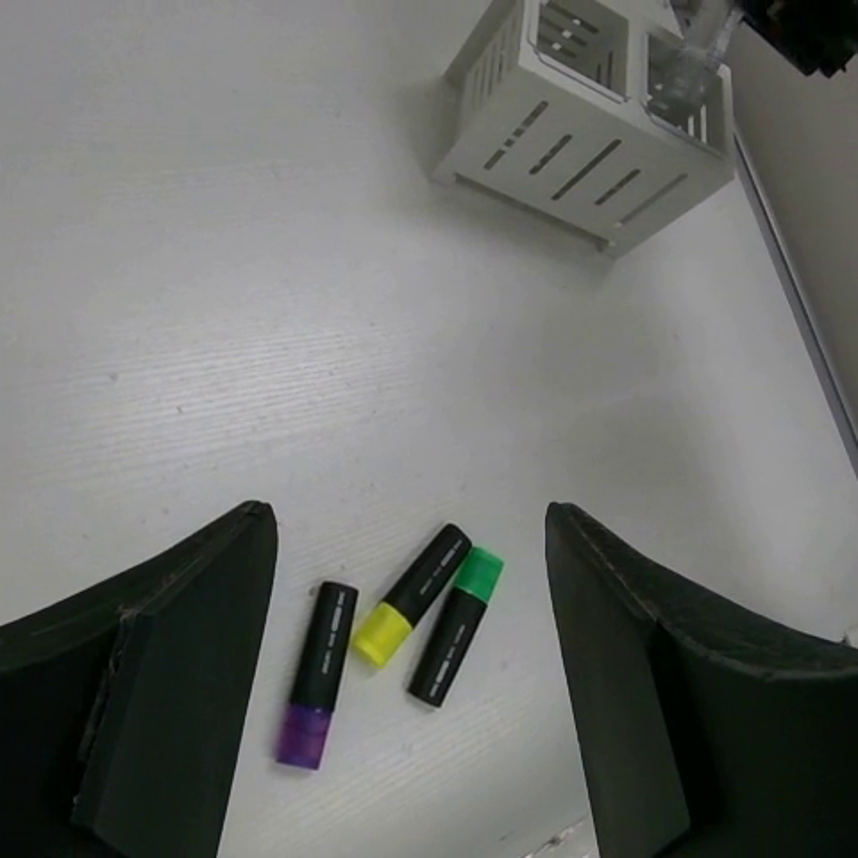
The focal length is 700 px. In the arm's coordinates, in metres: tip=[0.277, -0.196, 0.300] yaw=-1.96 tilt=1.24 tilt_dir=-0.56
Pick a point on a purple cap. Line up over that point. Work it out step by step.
Purple cap: at (306, 723)
Going straight down, the gripper lands at: (203, 606)
Gap right in the picture ≈ 0.059 m
Gap up in the picture ≈ -0.063 m
Picture right, in the arm's axes = (cos(yaw), sin(yaw)) = (cos(-1.96), sin(-1.96)) = (-0.379, -0.925)
Picture up, in the arm's axes = (-sin(yaw), cos(yaw)) = (0.925, -0.379)
Move = gap right * picture right + gap up * picture up = 0.059 * (-0.379, -0.925) + (-0.063) * (0.925, -0.379) = (-0.081, -0.031) m
New position = tip + move = (0.277, -0.196) + (-0.081, -0.031) = (0.196, -0.227) m
Length of the move = sqrt((-0.081)^2 + (-0.031)^2) = 0.087 m
Lined up to begin with (within 0.02 m)? 0.087 >= 0.02, so no
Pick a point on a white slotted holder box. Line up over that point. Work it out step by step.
White slotted holder box: at (560, 134)
Going straight down, the gripper lands at: (203, 606)
Gap right in the picture ≈ 0.193 m
Gap up in the picture ≈ 0.318 m
Picture right, in the arm's axes = (cos(yaw), sin(yaw)) = (cos(-1.96), sin(-1.96)) = (-0.379, -0.925)
Picture up, in the arm's axes = (-sin(yaw), cos(yaw)) = (0.925, -0.379)
Move = gap right * picture right + gap up * picture up = 0.193 * (-0.379, -0.925) + 0.318 * (0.925, -0.379) = (0.221, -0.299) m
New position = tip + move = (0.277, -0.196) + (0.221, -0.299) = (0.498, -0.495) m
Length of the move = sqrt(0.221^2 + (-0.299)^2) = 0.372 m
Lined up to begin with (within 0.02 m)? 0.372 >= 0.02, so no
